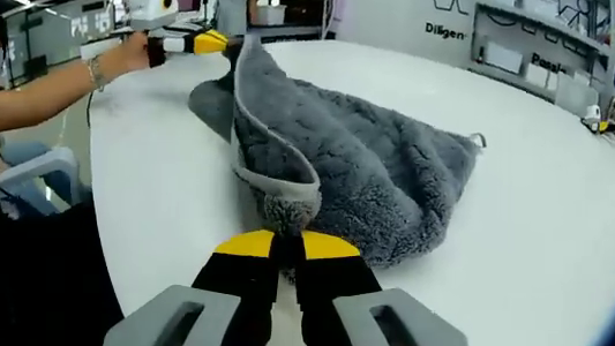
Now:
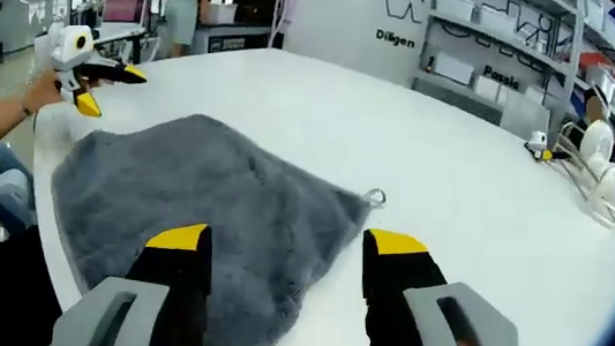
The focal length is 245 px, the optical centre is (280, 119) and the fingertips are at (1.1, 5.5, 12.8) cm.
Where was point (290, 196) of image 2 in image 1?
[405, 123]
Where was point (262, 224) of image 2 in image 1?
[386, 147]
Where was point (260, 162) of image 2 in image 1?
[363, 104]
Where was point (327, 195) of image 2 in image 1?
[437, 130]
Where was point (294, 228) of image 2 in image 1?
[421, 147]
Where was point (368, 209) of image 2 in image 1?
[476, 148]
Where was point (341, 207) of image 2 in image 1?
[454, 139]
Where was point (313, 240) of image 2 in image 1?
[440, 160]
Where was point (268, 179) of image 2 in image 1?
[378, 117]
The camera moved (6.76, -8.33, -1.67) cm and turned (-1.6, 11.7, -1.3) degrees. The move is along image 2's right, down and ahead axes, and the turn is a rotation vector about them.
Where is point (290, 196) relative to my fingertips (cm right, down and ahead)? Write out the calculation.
Match in image 1: (405, 123)
Lens distortion: small
Without the rotation = (405, 123) rotated by (1.6, -11.7, 1.3) degrees = (347, 118)
Disparity in y = 118 - 196 = -78 px
Pixels from centre = 118 - 119 = -1 px
Depth = (focal length * move down - pixels from centre * move ahead) / disparity = (245 * (-8.33) - (-1) * (-1.67)) / (-78) = (-2040.85 - 1.67) / (-78) = -2042.52 / (-78) = 26.2 cm
Right of the camera ~ 1.1 cm
Down from the camera ~ 8.6 cm
From the fingertips = (right, down, depth) - fingertips = (1.1, 8.6, 26.2) - (1.1, 5.5, 12.8) = (0.0, 3.1, 13.4) cm
Between the fingers? no
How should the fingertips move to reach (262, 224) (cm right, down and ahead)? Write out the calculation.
Match in image 1: (386, 147)
Lens distortion: small
Without the rotation = (386, 147) rotated by (1.6, -11.7, 1.3) degrees = (330, 140)
Disparity in y = 140 - 224 = -84 px
Pixels from centre = 140 - 119 = 21 px
Depth = (focal length * move down - pixels from centre * move ahead) / disparity = (245 * (-8.33) - 21 * (-1.67)) / (-84) = (-2040.85 - (-35.07)) / (-84) = -2005.78 / (-84) = 23.9 cm
Right of the camera ~ -1.8 cm
Down from the camera ~ 11.0 cm
From the fingertips = (right, down, depth) - fingertips = (-1.8, 11.0, 23.9) - (1.1, 5.5, 12.8) = (-2.9, 5.5, 11.1) cm
Between the fingers? no
